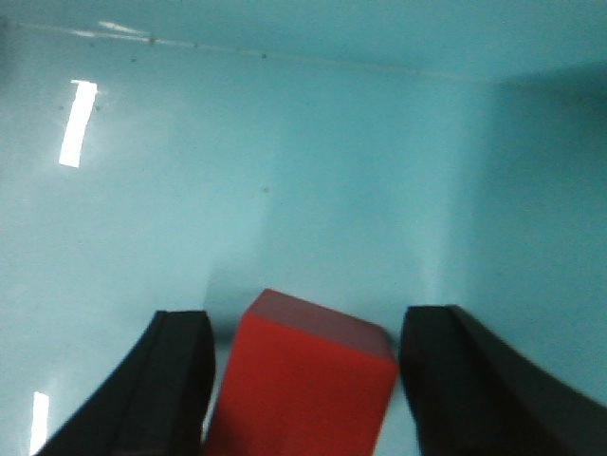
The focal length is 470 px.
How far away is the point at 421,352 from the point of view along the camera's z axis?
3.90 inches

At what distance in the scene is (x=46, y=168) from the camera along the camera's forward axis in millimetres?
147

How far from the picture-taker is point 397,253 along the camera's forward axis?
14.1cm

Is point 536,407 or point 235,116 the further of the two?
point 235,116

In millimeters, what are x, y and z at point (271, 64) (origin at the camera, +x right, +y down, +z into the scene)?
(-10, -45, 144)

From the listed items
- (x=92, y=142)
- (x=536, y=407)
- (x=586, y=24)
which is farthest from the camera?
(x=92, y=142)

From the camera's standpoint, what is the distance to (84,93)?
0.483 ft

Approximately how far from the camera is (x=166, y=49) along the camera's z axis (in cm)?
14.5

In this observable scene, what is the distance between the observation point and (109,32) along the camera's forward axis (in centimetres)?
14.5

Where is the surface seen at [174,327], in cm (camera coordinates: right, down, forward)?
(-2.9, 2.6, 10.4)

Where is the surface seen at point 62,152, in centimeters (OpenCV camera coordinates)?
(-7.5, -1.8, 14.7)

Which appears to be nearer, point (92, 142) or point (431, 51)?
point (431, 51)

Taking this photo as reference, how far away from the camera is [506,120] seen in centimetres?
14.0

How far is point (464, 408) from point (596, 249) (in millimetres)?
83

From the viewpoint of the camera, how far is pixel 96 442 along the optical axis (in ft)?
0.233

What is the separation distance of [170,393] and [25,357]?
90 millimetres

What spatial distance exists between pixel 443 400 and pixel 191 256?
8.7 centimetres

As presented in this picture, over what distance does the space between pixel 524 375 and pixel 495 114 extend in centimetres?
8.4

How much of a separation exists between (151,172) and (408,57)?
0.275 feet

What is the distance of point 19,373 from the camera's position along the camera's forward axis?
147 mm

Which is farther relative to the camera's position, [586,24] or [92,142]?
[92,142]

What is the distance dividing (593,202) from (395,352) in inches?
2.85

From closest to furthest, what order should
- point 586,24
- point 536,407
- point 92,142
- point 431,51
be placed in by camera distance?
1. point 536,407
2. point 586,24
3. point 431,51
4. point 92,142
